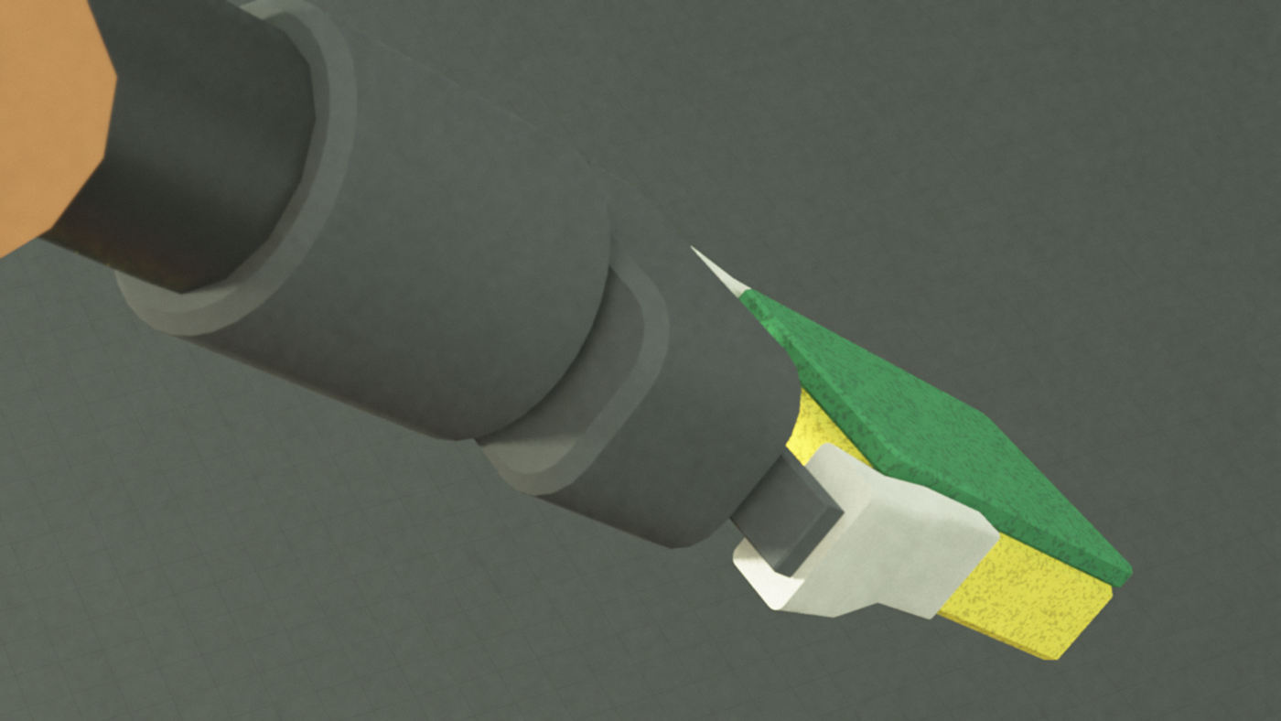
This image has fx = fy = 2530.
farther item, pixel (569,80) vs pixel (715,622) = pixel (569,80)
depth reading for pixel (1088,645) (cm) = 100.5
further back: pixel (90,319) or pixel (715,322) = pixel (90,319)
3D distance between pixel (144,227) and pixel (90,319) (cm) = 74.1
